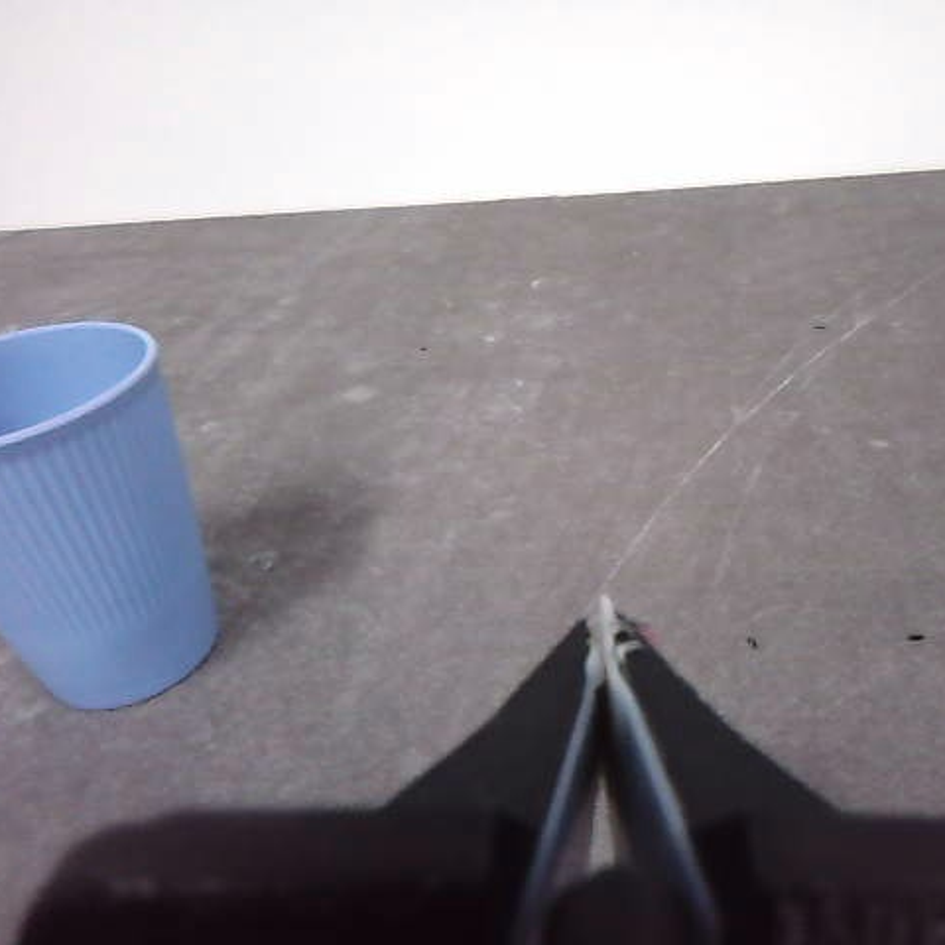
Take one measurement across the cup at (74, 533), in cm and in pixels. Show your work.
True size ≈ 12.6 cm
Edge pixels: (34, 330), (109, 707)
Apparent size = √((109 − 34)² + (707 − 330)²) = 384 px
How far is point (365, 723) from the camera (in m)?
0.279
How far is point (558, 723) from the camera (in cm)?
9.5
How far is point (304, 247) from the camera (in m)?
0.667
